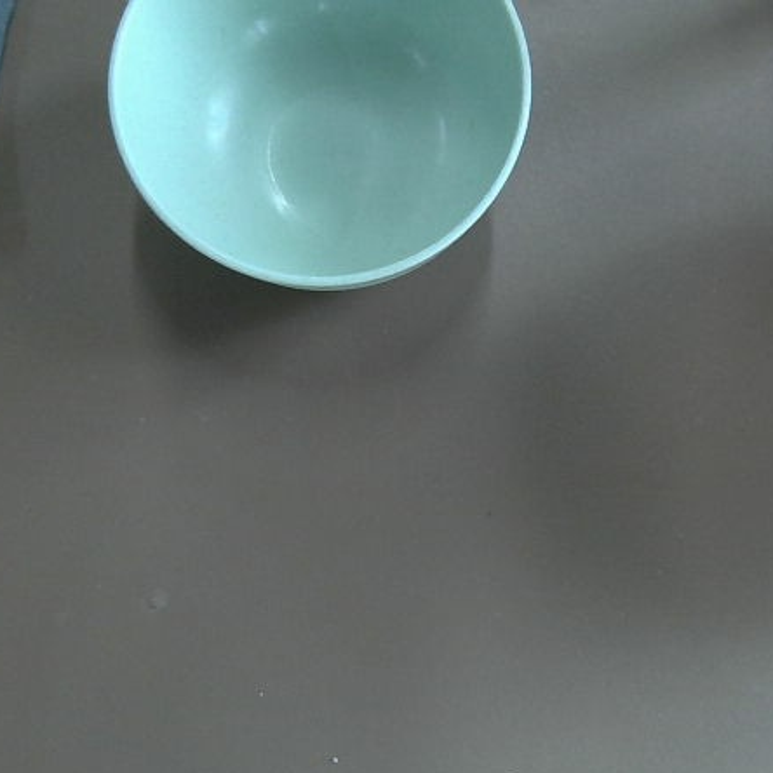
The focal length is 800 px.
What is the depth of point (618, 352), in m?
0.31
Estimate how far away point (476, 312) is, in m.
0.31
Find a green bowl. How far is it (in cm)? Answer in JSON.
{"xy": [319, 143], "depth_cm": 30.5}
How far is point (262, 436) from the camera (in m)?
0.30
